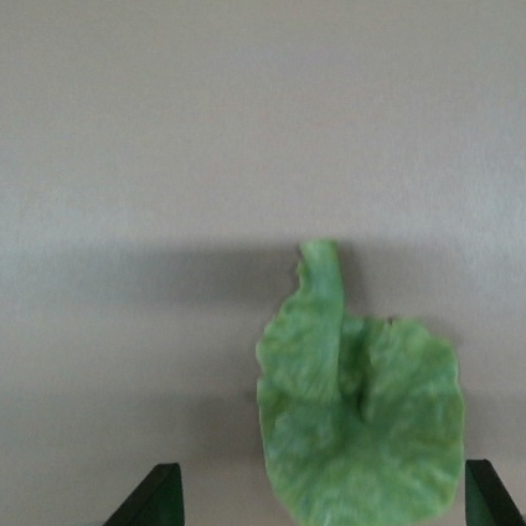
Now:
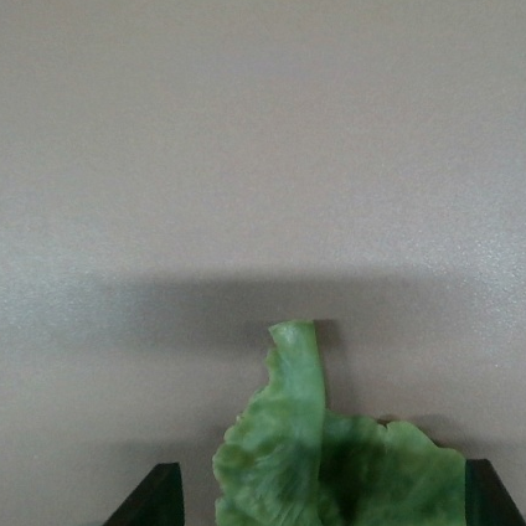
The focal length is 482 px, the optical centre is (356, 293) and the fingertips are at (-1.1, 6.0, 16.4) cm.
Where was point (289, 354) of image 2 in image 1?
[316, 265]
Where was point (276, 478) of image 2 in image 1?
[305, 361]
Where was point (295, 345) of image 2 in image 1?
[321, 258]
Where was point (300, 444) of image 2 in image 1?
[324, 336]
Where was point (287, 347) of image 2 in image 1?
[314, 260]
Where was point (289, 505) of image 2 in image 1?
[315, 381]
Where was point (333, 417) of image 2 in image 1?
[350, 316]
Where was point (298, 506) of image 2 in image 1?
[322, 382]
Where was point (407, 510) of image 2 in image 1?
[407, 388]
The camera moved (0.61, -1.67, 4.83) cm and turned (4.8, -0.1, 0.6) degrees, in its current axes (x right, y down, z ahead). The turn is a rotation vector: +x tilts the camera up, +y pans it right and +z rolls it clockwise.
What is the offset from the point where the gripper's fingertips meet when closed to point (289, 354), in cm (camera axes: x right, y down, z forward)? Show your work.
Match in image 1: (316, 265)
Lens distortion: small
With the camera's turn undone = (316, 265) rotated by (-4.8, 0.1, -0.6) degrees = (317, 306)
Parallax in y = 306 − 354 = -48 px
Pixels from centre = 306 − 293 = 13 px
Depth = (focal length × move down − pixels from centre × move ahead) ÷ parallax = (482 × (-1.67) − 13 × 4.83) ÷ (-48) = (-804.94 − 62.79) ÷ (-48) = -867.73 ÷ (-48) = 18.1 cm
Right of the camera = (x − centre x) × depth ÷ focal length = (289 − 356) × 18.1 ÷ 482 = -2.5 cm
Down from the camera = (y − centre y) × depth ÷ focal length = (354 − 293) × 18.1 ÷ 482 = 2.3 cm
From the fingertips = (right, down, depth) − fingertips = (-2.5, 2.3, 18.1) − (-1.1, 6.0, 16.4) = (-1.4, -3.7, 1.7) cm
Is that point where the fingertips would close? no
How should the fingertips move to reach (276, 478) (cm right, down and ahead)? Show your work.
Match in image 1: (305, 361)
Lens distortion: small
With the camera's turn undone = (305, 361) rotated by (-4.8, 0.1, -0.6) degrees = (306, 403)
Parallax in y = 403 − 478 = -75 px
Pixels from centre = 403 − 293 = 110 px
Depth = (focal length × move down − pixels from centre × move ahead) ÷ parallax = (482 × (-1.67) − 110 × 4.83) ÷ (-75) = (-804.94 − 531.3) ÷ (-75) = -1336.24 ÷ (-75) = 17.8 cm
Right of the camera = (x − centre x) × depth ÷ focal length = (276 − 356) × 17.8 ÷ 482 = -3.0 cm
Down from the camera = (y − centre y) × depth ÷ focal length = (478 − 293) × 17.8 ÷ 482 = 6.8 cm
From the fingertips = (right, down, depth) − fingertips = (-3.0, 6.8, 17.8) − (-1.1, 6.0, 16.4) = (-1.9, 0.8, 1.4) cm
Is that point where the fingertips would close? maybe
